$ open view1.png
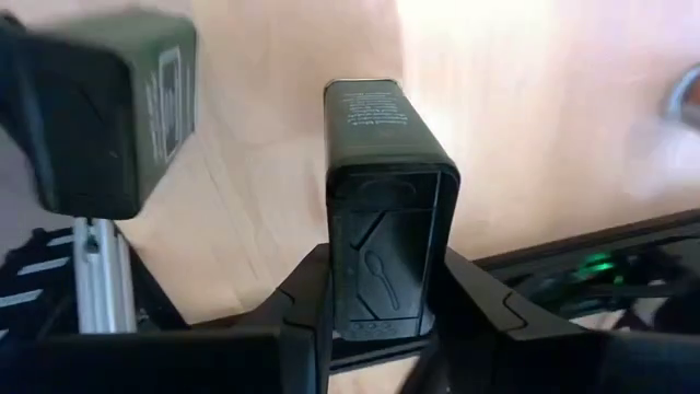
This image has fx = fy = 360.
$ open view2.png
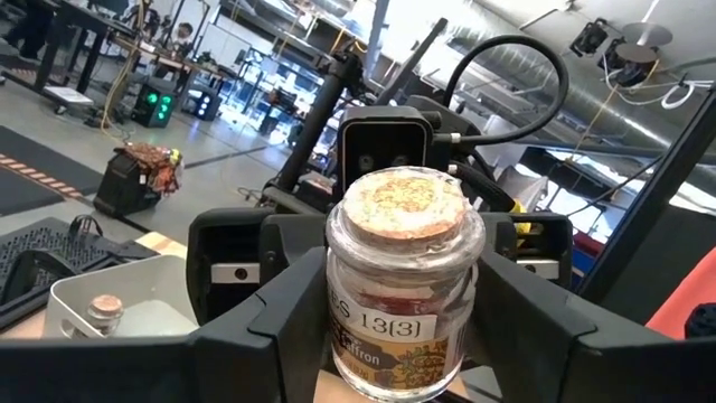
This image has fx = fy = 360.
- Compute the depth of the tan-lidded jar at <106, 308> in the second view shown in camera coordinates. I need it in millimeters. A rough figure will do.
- 419 mm
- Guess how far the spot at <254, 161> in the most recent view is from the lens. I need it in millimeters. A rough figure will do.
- 4922 mm
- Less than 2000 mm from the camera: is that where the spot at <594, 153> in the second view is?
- no
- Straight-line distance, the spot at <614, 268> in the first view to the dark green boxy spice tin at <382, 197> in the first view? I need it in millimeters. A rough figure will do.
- 277 mm
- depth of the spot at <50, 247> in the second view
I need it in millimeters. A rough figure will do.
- 943 mm
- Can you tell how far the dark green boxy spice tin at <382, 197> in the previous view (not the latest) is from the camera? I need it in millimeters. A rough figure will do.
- 80 mm
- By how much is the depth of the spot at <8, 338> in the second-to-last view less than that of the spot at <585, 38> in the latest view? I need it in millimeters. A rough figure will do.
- 2847 mm
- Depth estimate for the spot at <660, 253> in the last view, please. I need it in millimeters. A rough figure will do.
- 1699 mm
